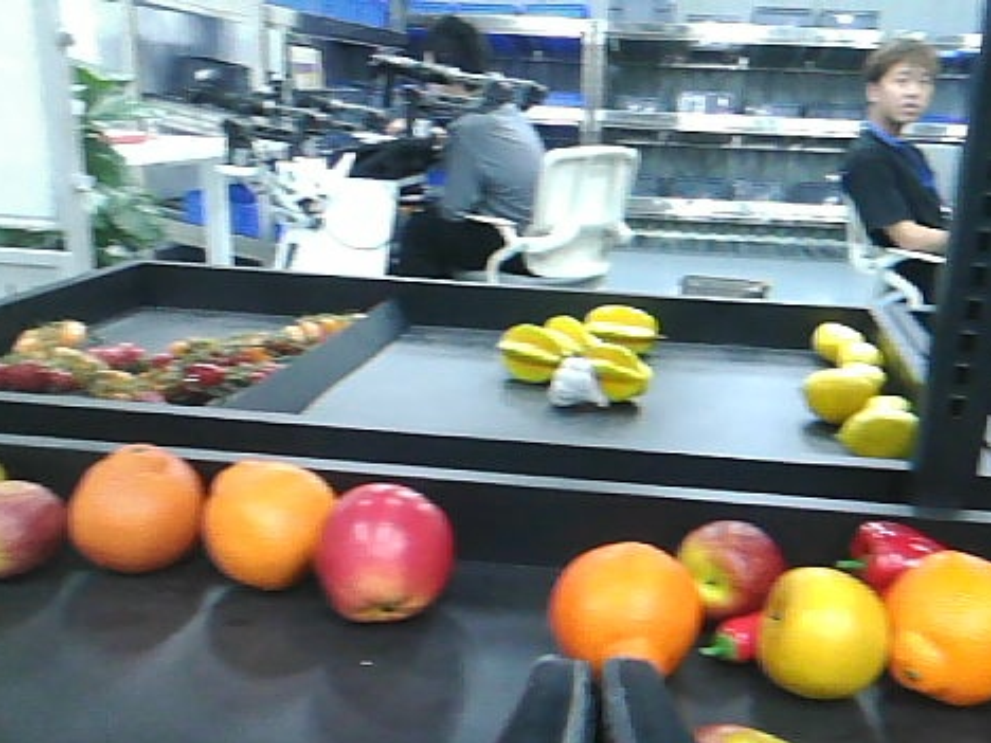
Is the orange near [966, 619] closer to the image's right edge than to its left edge?
(A) yes
(B) no
A
A gripper sweeps horizontally across the image from the left edge to the right edge. Which does it pass first, the orange near [966, 619] or the red apple?
(A) the red apple
(B) the orange
A
